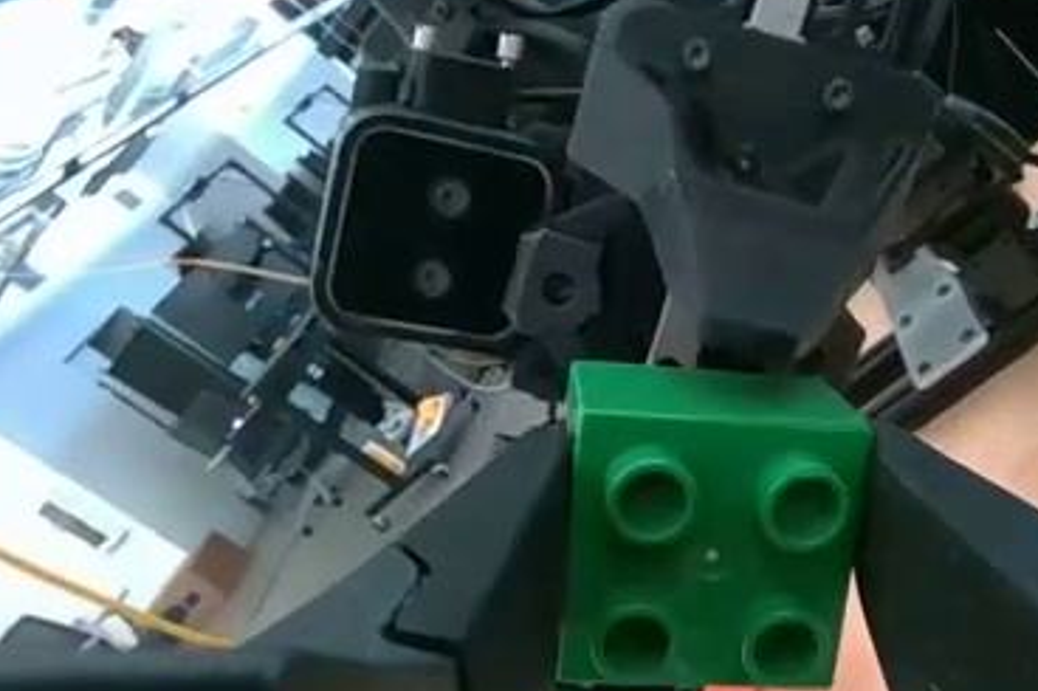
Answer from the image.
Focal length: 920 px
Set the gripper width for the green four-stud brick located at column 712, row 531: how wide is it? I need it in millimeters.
29 millimeters.
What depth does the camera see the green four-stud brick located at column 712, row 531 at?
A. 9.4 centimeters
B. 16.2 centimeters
A.
